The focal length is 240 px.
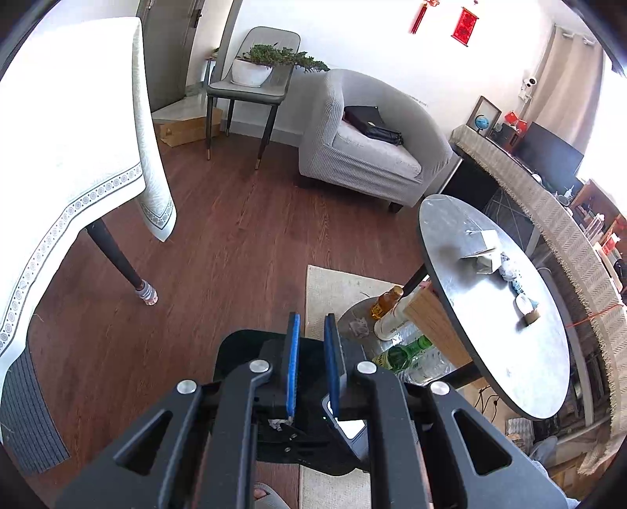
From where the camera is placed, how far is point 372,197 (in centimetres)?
143.4

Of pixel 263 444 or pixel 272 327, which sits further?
pixel 272 327

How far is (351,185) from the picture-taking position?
1162 millimetres

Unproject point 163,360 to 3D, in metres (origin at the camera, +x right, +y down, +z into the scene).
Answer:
(-0.406, 0.276, 0.526)

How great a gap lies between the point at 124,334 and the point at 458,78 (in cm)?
224.8

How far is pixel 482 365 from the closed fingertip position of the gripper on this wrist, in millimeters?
203

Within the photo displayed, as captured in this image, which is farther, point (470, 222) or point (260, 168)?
point (260, 168)

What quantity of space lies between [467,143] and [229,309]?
1802 millimetres

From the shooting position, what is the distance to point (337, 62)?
114.5cm

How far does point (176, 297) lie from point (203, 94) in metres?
2.656

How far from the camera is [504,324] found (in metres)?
0.237

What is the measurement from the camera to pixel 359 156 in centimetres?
102.3

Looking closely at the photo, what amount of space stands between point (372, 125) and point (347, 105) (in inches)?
10.35

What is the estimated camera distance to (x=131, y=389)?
434 mm

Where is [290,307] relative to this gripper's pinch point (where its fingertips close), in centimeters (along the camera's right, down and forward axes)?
(-6.7, 12.2, 64.0)

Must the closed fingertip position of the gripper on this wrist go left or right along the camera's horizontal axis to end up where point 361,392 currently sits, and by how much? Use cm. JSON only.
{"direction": "right", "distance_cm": 1.7}

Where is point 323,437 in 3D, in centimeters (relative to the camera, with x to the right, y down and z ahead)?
(1.3, 18.5, 20.1)

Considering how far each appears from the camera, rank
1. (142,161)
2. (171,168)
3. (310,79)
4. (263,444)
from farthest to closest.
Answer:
1. (310,79)
2. (171,168)
3. (263,444)
4. (142,161)

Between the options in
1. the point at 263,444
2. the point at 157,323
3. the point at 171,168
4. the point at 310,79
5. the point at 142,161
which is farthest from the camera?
the point at 310,79

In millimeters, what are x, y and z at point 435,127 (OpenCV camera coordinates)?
(676, -716, 1039)

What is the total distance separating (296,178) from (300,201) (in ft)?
0.737

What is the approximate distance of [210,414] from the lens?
6.5 centimetres

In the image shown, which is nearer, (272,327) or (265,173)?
(272,327)

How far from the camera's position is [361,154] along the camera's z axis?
1.018 metres

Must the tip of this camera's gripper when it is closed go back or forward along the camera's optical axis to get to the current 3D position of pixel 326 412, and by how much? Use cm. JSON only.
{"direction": "forward", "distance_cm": 4.8}

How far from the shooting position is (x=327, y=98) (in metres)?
0.828

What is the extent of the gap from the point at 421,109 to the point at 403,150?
35.6 centimetres
